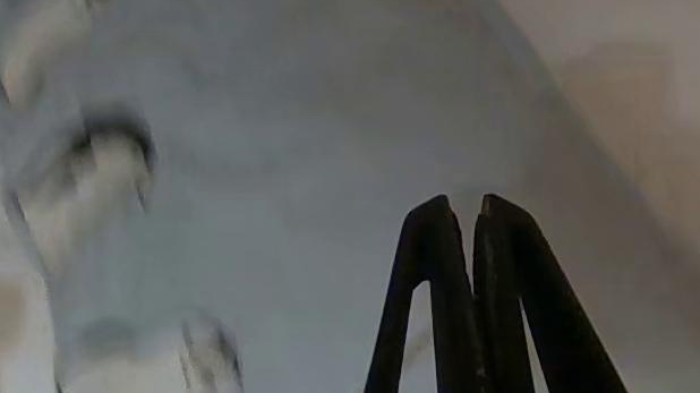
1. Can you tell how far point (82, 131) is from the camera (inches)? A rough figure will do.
Relative to the camera, point (82, 131) sits at a depth of 15 inches.
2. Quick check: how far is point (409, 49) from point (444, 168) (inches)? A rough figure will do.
The distance of point (409, 49) from point (444, 168) is about 3 inches.
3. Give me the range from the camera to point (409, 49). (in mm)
Point (409, 49) is at a depth of 356 millimeters.
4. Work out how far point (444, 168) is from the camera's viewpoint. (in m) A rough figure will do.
Point (444, 168) appears at a camera distance of 0.32 meters.
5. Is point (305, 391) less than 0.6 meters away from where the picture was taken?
yes
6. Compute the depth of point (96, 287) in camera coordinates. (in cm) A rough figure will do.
In this image, the depth of point (96, 287) is roughly 36 centimeters.
